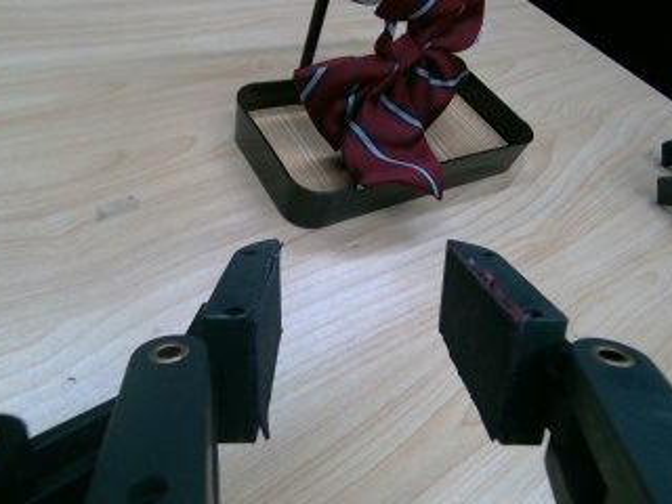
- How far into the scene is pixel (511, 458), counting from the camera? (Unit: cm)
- 21.2 cm or so.
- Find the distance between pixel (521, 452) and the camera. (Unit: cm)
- Maybe 21.5 cm.
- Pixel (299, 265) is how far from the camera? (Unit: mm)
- Roughly 245 mm from the viewpoint.
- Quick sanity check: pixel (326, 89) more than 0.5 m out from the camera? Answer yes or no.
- no
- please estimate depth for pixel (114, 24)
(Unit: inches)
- Its depth is about 13.0 in.
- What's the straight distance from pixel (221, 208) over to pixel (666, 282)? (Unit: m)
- The distance is about 0.301 m.
